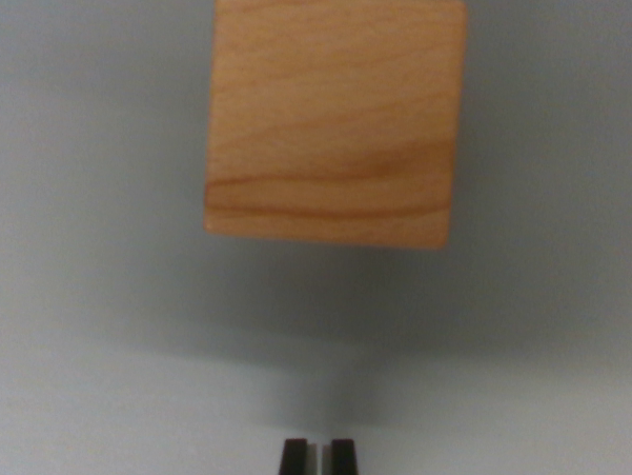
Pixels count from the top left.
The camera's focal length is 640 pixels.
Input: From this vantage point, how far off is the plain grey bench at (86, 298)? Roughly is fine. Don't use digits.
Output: One hundred fifty-seven millimetres
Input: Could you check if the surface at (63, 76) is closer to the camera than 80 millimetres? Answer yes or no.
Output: No
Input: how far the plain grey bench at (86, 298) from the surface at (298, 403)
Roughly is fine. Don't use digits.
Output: Fifty-eight millimetres
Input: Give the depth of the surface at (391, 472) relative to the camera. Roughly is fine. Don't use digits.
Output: One hundred sixty-one millimetres
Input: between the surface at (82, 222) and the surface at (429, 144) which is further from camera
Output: The surface at (82, 222)
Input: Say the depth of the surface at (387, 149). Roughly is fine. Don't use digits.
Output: One hundred fourteen millimetres
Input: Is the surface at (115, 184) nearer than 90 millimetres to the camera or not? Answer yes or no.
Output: No
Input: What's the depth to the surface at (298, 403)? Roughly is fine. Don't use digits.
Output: One hundred fifty-nine millimetres
